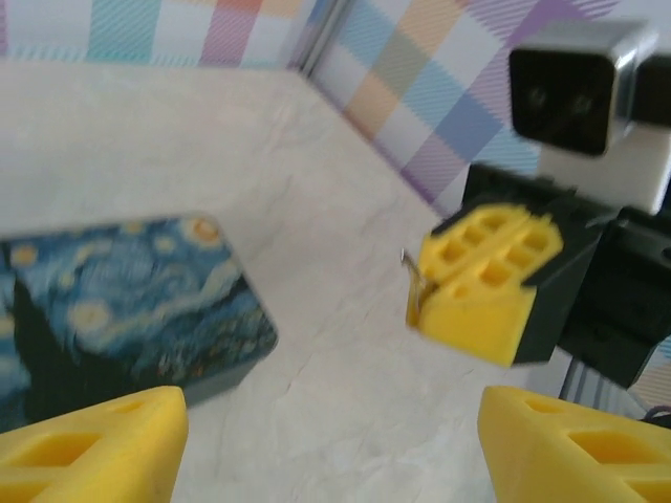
(1) Estimate the distance between the camera and the spot at pixel (104, 212). In mm, please. Leave out the unit.
Solution: 384
(2) Report the depth difference of the spot at pixel (539, 384) with respect to the spot at pixel (165, 319). In mm, please. Leave out the unit.
Solution: 286
(3) For my depth test, please say which of the spot at pixel (424, 302) and the spot at pixel (217, 333) is the farther object.
Solution: spot at pixel (217, 333)
(4) How far is the spot at pixel (345, 146) located from the spot at pixel (161, 209)? In mm, please. Leave out the unit.
Solution: 372
(5) As seen in the photo, which lies farther from the camera: the spot at pixel (161, 209) or the spot at pixel (345, 146)?
Solution: spot at pixel (345, 146)
